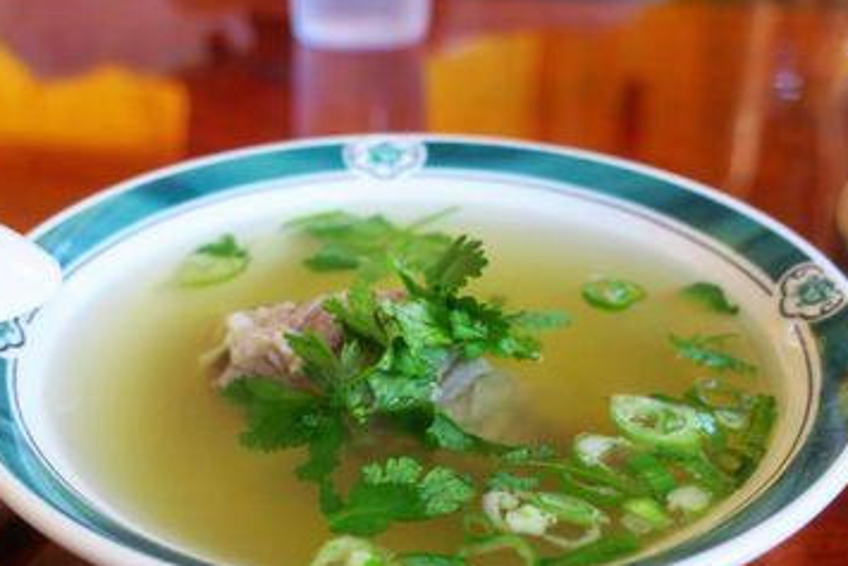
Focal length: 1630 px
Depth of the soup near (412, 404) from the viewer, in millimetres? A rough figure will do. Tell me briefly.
292 mm.
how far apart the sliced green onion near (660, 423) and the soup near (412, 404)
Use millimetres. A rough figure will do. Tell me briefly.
Around 45 mm, point to point.
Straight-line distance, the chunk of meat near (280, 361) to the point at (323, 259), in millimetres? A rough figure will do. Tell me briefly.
About 50 mm.
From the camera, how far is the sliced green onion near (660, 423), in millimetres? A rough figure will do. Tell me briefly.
About 292 mm from the camera.
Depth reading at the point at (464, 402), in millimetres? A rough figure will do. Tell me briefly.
I'd say 301 mm.
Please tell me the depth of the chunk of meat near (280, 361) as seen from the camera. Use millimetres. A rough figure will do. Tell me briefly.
That's 306 mm.
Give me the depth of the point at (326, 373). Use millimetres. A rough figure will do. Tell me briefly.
It's about 292 mm away.
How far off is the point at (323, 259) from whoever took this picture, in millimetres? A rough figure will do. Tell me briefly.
Estimated at 349 mm.
